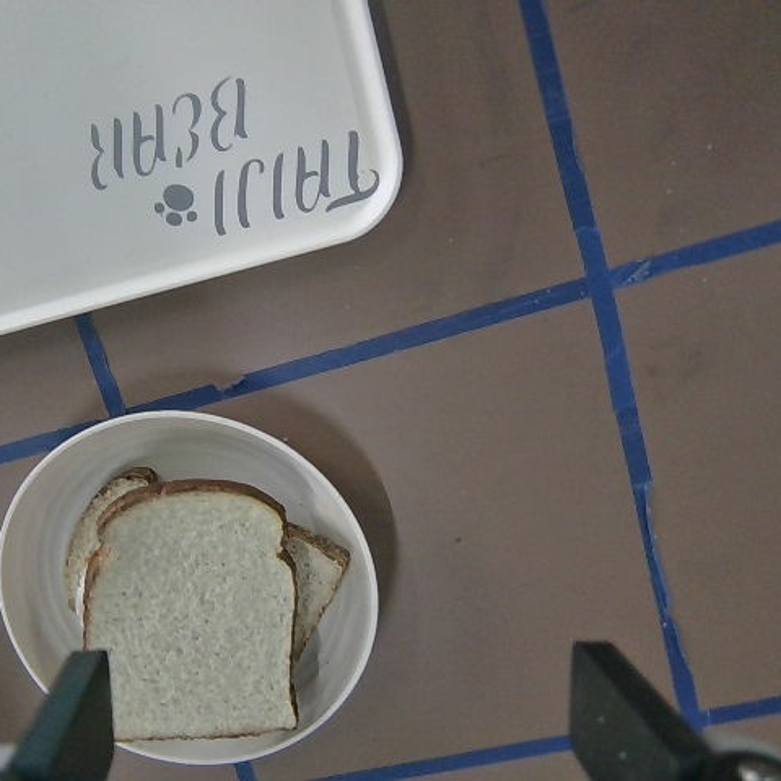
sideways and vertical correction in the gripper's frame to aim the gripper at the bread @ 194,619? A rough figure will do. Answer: left 0.05 meters, down 0.08 meters
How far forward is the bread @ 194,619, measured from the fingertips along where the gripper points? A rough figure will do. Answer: around 0.20 meters
